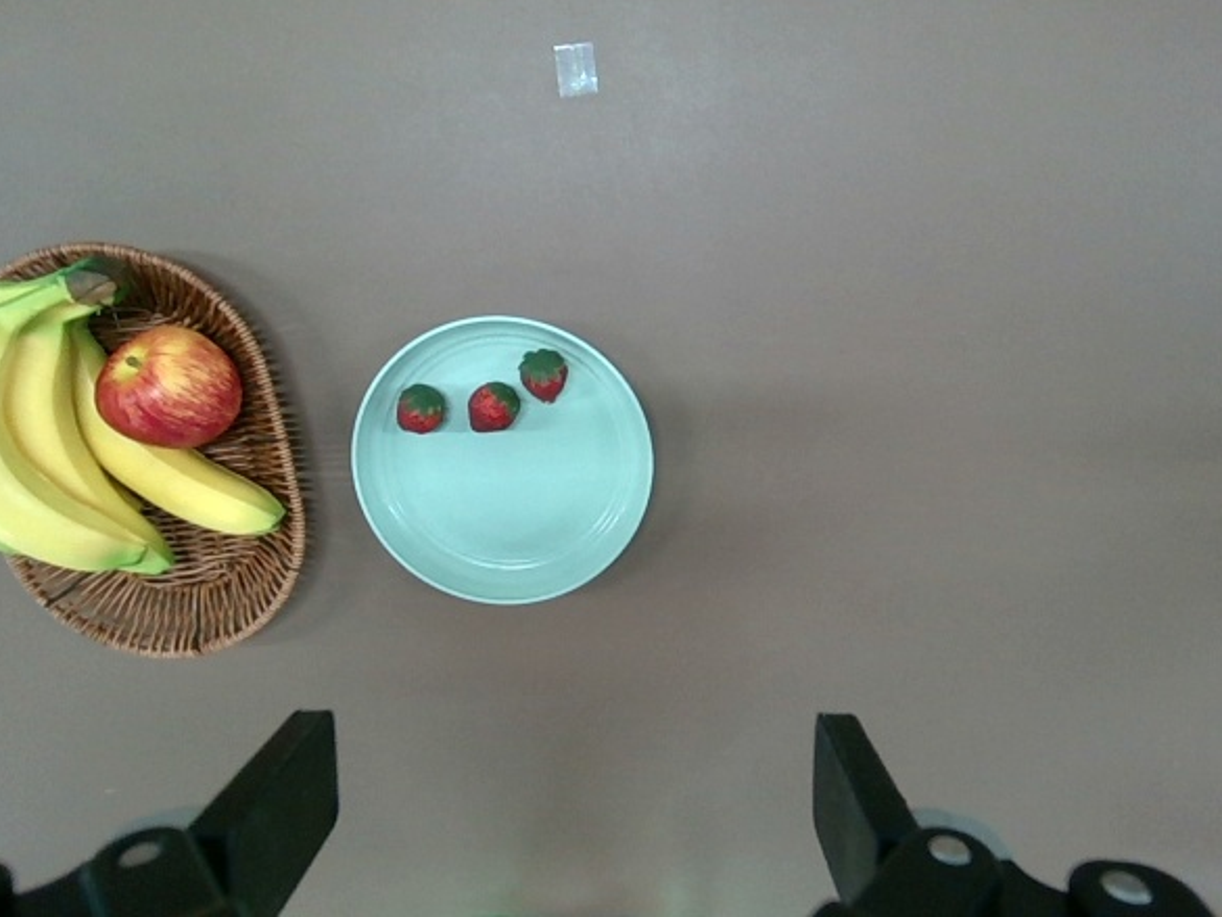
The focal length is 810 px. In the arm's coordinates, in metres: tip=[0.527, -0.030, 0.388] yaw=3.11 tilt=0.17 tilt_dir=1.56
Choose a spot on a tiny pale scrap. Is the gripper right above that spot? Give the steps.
Tiny pale scrap: pixel (575, 69)
Going straight down, the gripper lands at: (609, 374)
Offset right in the picture ≈ -0.017 m
Offset up in the picture ≈ 0.187 m
Picture right, in the arm's axes = (cos(yaw), sin(yaw)) = (cos(3.11), sin(3.11)) = (-1.000, 0.032)
Picture up, in the arm's axes = (-sin(yaw), cos(yaw)) = (-0.032, -1.000)
Move = offset right · picture right + offset up · picture up = -0.017 · (-1.000, 0.032) + 0.187 · (-0.032, -1.000) = (0.011, -0.188) m
Target = tip + move = (0.527, -0.030) + (0.011, -0.188) = (0.538, -0.218) m
Distance to move = √(0.011² + (-0.188)²) = 0.188 m
Lined up (within 0.02 m)? 0.188 ≥ 0.02, so no
